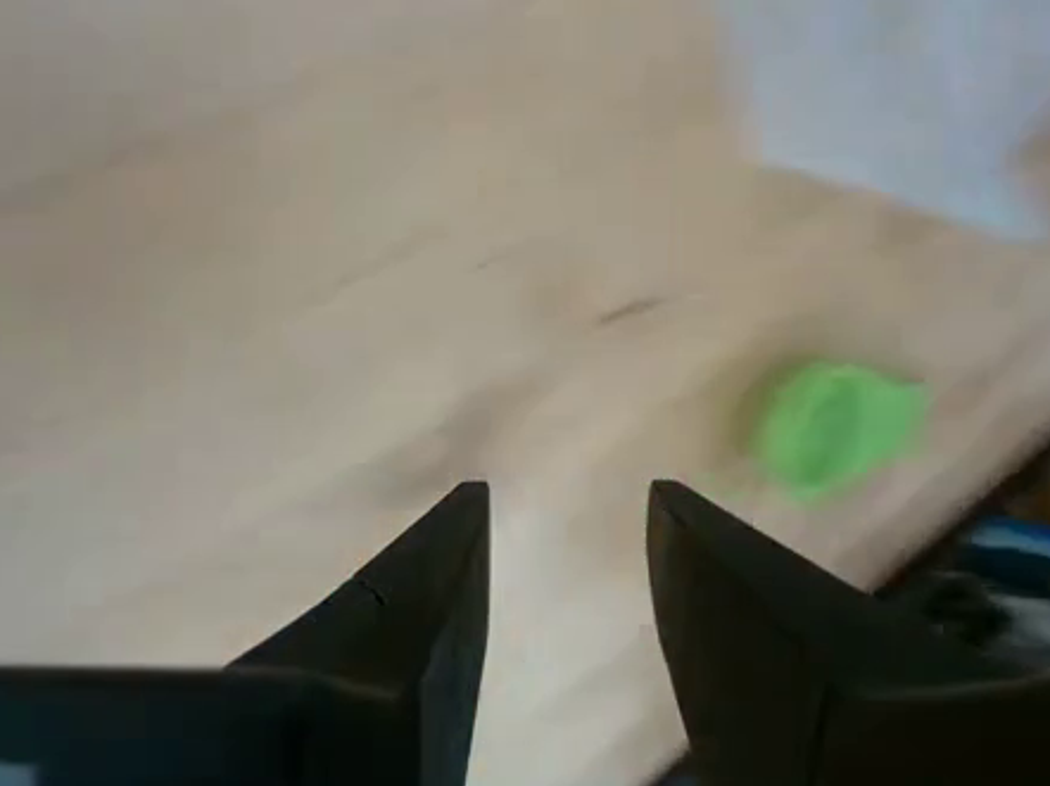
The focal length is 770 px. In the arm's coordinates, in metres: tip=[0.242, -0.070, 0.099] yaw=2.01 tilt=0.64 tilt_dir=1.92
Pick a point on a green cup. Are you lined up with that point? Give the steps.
Green cup: at (832, 423)
Spot straight below the gripper: (286, 324)
Gap right in the image ≈ 0.221 m
Gap up in the image ≈ -0.085 m
Image right, in the arm's axes = (cos(yaw), sin(yaw)) = (cos(2.01), sin(2.01)) = (-0.425, 0.905)
Image up, in the arm's axes = (-sin(yaw), cos(yaw)) = (-0.905, -0.425)
Move = gap right × image right + gap up × image up = 0.221 × (-0.425, 0.905) + (-0.085) × (-0.905, -0.425) = (-0.017, 0.236) m
Target = tip + move = (0.242, -0.070) + (-0.017, 0.236) = (0.225, 0.166) m
Distance to move = √((-0.017)² + 0.236²) = 0.237 m
Lined up (within 0.02 m)? 0.237 ≥ 0.02, so no
